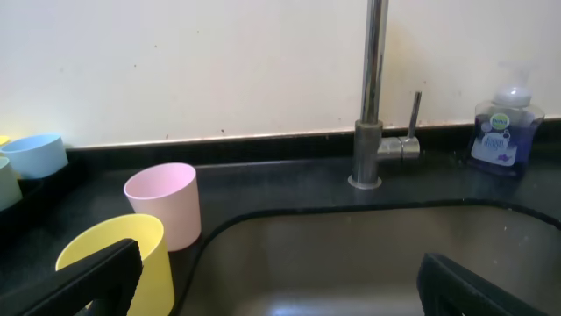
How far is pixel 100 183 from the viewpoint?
1.624ft

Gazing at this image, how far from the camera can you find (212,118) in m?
0.494

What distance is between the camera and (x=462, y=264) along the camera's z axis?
32.2 cm

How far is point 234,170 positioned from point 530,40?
516mm

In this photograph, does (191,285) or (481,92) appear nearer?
(191,285)

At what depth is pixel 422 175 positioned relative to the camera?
1.419 ft

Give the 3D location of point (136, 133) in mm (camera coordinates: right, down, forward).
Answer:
(-252, -48, 504)

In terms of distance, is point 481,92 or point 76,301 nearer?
point 76,301

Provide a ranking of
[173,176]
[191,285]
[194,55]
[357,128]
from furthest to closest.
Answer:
[194,55], [357,128], [173,176], [191,285]

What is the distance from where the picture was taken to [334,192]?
41.2 cm

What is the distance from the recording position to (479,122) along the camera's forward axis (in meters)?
0.433

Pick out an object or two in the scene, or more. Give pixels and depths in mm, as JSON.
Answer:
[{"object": "tall chrome tap", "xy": [375, 88], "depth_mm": 367}, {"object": "blue soap pump bottle", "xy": [503, 132], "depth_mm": 410}]

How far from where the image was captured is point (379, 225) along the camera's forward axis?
373 millimetres

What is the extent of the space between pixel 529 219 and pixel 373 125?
0.714ft

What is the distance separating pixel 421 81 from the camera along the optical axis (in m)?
0.471

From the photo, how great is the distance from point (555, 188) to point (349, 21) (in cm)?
36.3

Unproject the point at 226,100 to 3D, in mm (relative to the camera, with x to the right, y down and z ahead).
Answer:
(-88, -101, 481)

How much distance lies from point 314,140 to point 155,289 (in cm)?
33.9
